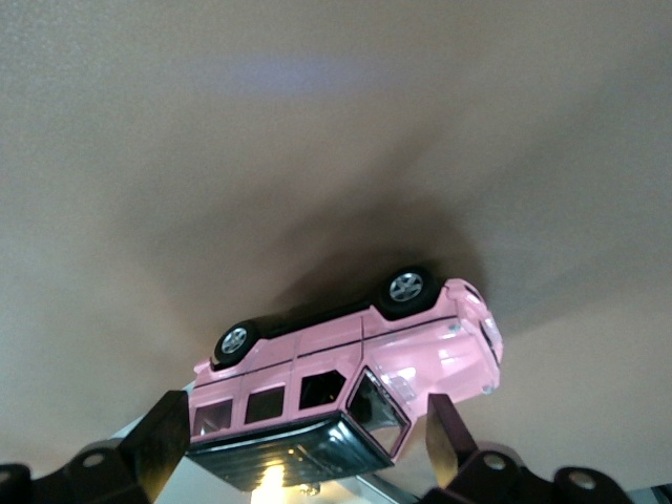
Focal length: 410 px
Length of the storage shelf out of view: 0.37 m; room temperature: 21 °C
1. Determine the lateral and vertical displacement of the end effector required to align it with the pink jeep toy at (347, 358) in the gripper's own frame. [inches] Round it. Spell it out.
Right by one inch, up by one inch.
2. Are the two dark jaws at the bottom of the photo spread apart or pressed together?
They are spread apart.
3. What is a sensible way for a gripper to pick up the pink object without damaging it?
Close gently on the two opposite sides of its solid body, keeping clear of the wheels and windows.
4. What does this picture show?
A pink toy jeep with a dark roof and black wheels appears against a plain pale surface, with two dark gripper jaws at the bottom edge of the view.
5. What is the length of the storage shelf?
The storage shelf is 0.37 m long.
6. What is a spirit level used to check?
It is used to check whether a surface is perfectly horizontal or vertical.
